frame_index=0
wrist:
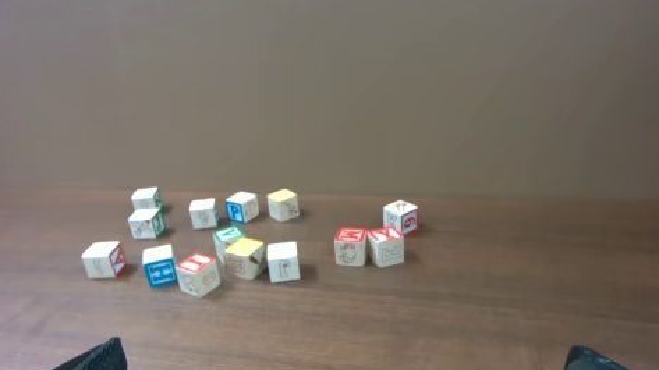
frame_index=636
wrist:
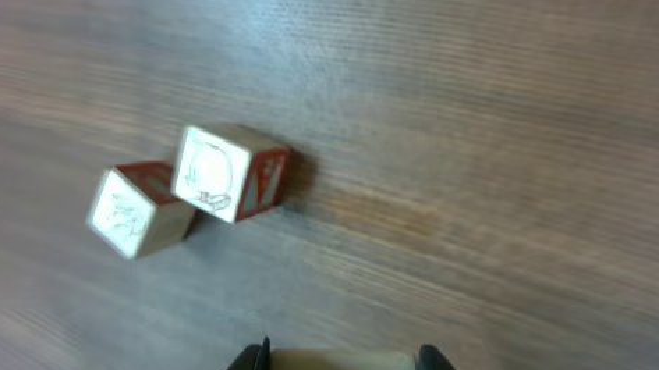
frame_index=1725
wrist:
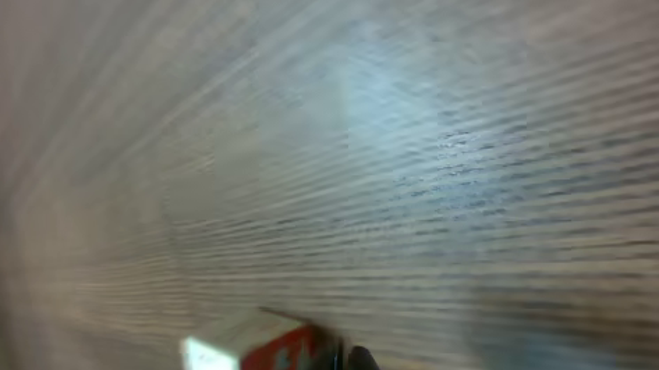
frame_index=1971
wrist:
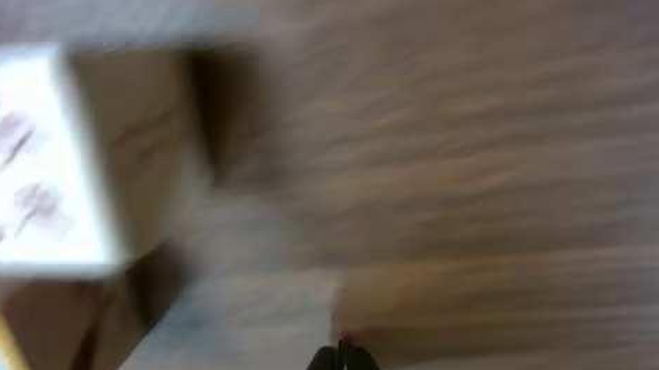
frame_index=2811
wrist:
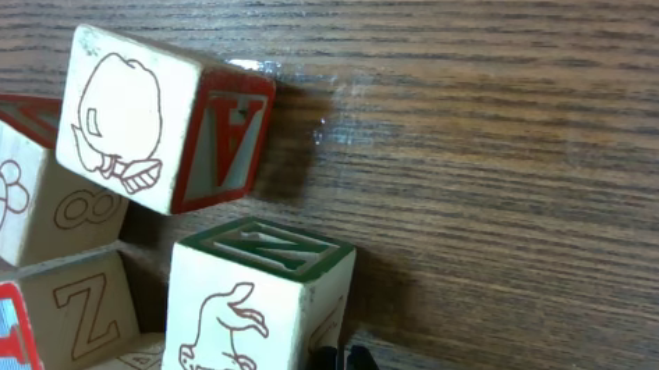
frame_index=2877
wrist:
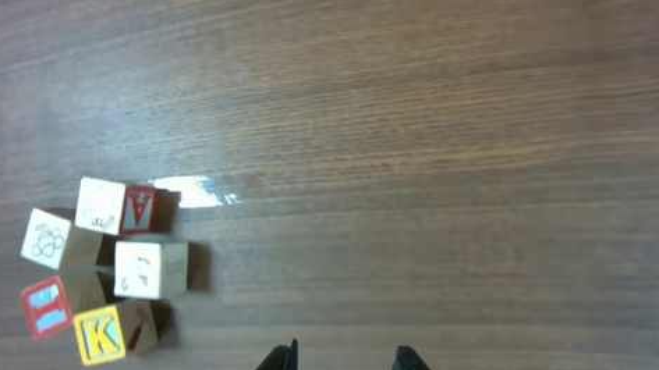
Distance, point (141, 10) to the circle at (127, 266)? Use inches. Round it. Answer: Approximately 6 inches.
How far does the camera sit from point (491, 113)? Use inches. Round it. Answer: Approximately 9 inches.
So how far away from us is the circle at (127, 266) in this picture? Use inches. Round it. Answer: Approximately 10 inches.
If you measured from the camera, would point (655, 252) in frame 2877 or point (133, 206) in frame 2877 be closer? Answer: Point (655, 252) in frame 2877.
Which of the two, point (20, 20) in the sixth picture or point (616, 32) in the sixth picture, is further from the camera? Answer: Point (20, 20) in the sixth picture.
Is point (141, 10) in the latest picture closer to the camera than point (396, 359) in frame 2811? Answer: No.
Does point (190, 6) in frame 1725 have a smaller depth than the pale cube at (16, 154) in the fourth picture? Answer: No.
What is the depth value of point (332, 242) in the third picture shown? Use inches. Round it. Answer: Approximately 5 inches.
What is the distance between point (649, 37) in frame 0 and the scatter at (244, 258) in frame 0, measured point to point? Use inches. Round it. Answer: Approximately 20 inches.
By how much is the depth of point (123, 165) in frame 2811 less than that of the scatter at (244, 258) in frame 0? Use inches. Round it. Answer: 15 inches.
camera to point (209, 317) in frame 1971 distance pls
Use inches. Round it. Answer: Approximately 4 inches.
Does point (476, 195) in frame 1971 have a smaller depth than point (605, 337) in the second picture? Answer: Yes.
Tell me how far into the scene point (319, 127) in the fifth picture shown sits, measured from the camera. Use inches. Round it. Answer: Approximately 4 inches.
